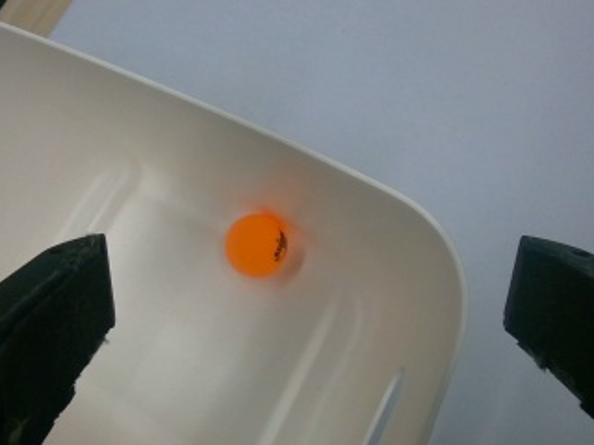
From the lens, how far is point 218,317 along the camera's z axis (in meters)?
0.272

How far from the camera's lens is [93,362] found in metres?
0.272

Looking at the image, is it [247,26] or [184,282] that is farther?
[247,26]

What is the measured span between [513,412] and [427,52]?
0.251 meters

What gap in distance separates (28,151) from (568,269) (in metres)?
0.283

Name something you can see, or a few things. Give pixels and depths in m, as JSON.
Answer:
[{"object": "orange ball", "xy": [258, 245], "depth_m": 0.250}, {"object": "white bin", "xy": [400, 199], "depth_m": 0.129}]

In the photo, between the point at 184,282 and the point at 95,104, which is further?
the point at 184,282

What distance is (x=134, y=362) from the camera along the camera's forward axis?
27.0cm

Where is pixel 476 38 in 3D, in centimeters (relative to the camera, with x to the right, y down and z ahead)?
(13.3, -13.8, 30.8)

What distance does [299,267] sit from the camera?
0.274m

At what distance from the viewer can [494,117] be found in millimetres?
291

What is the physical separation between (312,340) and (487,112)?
0.201 meters

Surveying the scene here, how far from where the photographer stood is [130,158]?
29.7cm

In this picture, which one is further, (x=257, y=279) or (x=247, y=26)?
(x=247, y=26)

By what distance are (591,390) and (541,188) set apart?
234mm

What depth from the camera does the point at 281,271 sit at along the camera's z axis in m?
0.276

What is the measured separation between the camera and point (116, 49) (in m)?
0.340

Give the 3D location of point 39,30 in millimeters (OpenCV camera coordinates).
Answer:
(-250, -187, 374)
